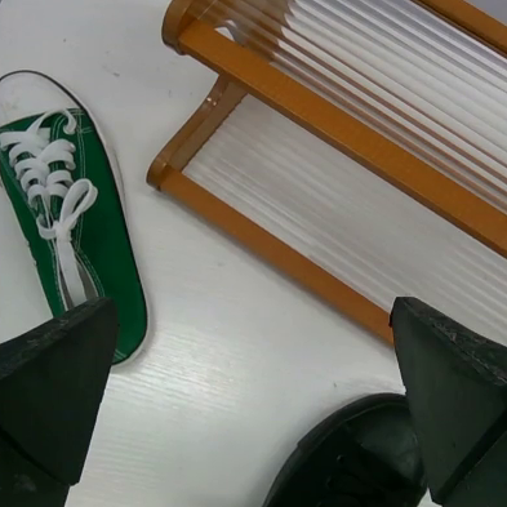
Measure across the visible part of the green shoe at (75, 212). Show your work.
Real size ≈ 8.0 cm
Opposite edges: (23, 233), (121, 195)
Apparent size = √((121 - 23)² + (233 - 195)²) = 105 px
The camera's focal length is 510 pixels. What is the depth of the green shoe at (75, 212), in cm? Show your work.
Depth = focal length × real size / apparent size = 510 × 8.0 / 105 = 38.9 cm
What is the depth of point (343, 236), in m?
0.440
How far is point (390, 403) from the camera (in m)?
0.372
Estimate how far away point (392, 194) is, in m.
0.458
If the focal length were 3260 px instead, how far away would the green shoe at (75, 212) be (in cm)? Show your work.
Depth = focal length × real size / apparent size = 3260 × 8.0 / 105 = 248.4 cm
